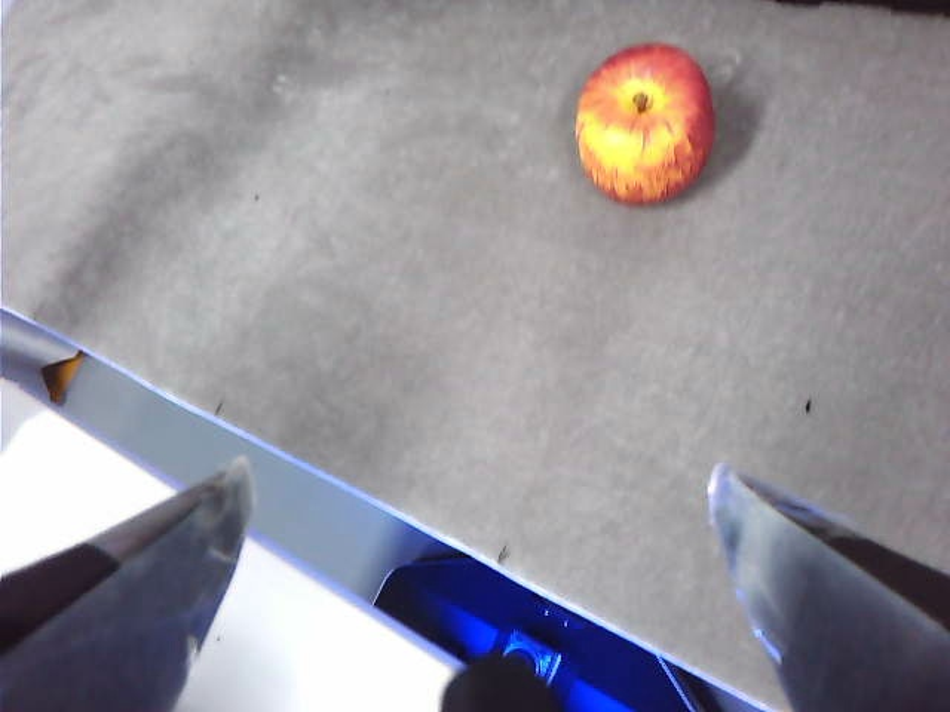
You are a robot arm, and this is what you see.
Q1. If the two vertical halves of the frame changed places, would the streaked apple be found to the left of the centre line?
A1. Yes

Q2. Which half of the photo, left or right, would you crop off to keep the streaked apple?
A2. Left

